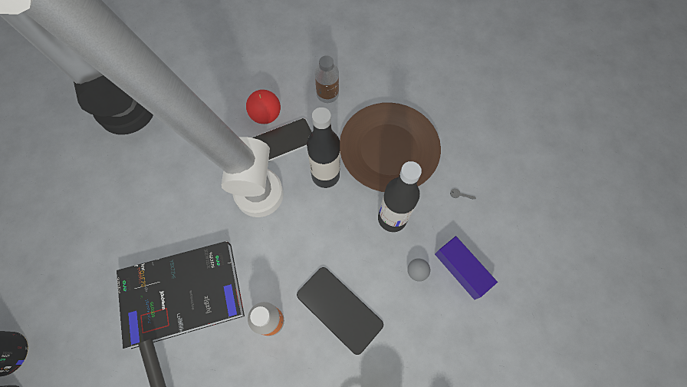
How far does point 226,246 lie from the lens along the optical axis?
2.529 ft

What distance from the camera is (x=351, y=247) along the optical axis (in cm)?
80.5

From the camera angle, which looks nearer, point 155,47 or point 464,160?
point 464,160

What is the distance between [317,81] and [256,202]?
288mm

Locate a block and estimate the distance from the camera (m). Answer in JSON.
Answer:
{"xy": [465, 268], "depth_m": 0.751}

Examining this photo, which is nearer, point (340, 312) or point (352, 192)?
point (340, 312)

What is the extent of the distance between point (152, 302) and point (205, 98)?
0.46 metres

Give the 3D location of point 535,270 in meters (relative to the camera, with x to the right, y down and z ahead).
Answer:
(0.373, 0.150, 0.793)

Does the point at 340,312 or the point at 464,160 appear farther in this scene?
the point at 464,160

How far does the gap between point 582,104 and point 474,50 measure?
275mm

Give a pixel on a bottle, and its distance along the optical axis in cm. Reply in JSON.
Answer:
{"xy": [323, 150], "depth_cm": 70.7}

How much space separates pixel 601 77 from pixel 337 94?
624mm

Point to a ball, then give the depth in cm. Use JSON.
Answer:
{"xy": [419, 269], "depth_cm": 74.8}

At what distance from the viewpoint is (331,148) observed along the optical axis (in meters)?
0.71

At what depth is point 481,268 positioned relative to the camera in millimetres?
751

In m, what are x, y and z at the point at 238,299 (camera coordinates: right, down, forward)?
(-0.190, 0.192, 0.736)

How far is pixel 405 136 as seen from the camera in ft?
2.93

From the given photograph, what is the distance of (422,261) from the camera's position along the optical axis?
75.8 cm

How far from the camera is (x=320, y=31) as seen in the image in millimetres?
1002

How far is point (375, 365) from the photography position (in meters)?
0.73
